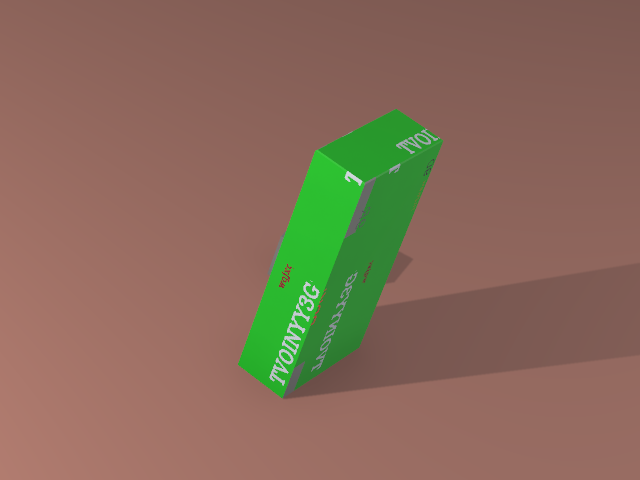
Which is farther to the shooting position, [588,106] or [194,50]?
[588,106]

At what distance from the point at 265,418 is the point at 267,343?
0.161ft

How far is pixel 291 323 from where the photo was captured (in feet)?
4.17

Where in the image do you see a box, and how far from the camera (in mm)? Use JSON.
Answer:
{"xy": [338, 250], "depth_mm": 1228}

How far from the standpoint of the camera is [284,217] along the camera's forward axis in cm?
146.3

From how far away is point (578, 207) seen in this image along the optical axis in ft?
5.23

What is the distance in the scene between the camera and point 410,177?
125.4 centimetres

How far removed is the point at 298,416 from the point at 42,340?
17.3 cm

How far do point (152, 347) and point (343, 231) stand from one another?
0.17 meters

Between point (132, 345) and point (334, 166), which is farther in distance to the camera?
point (132, 345)

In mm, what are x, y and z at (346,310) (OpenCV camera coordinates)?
(17, 46, 1302)

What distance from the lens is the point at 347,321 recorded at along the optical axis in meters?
1.32

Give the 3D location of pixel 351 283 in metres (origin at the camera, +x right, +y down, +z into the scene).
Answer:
(0.020, 0.028, 1.279)

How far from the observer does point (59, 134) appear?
146.1 cm

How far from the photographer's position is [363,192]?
1.20 metres

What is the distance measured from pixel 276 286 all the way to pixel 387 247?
80 mm

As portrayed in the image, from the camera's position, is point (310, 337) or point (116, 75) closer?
point (310, 337)

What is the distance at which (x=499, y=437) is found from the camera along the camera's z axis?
133.6cm
